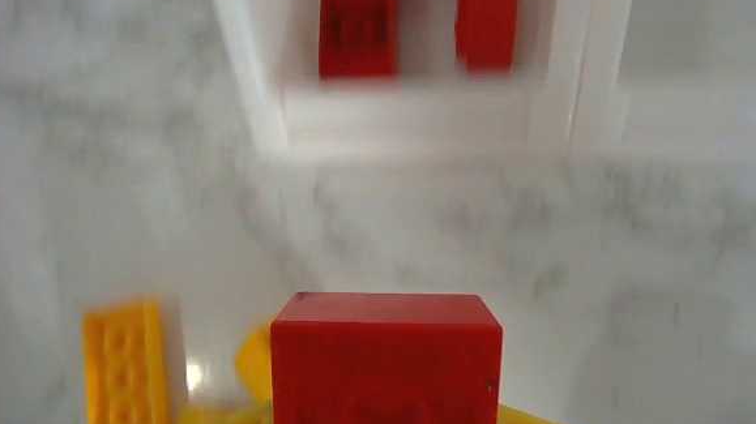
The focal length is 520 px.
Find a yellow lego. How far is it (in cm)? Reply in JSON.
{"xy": [124, 343], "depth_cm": 22.0}
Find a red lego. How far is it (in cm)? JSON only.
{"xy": [385, 378], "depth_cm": 6.9}
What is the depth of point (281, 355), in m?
0.069
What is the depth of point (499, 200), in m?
0.217
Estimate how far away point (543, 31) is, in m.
0.181
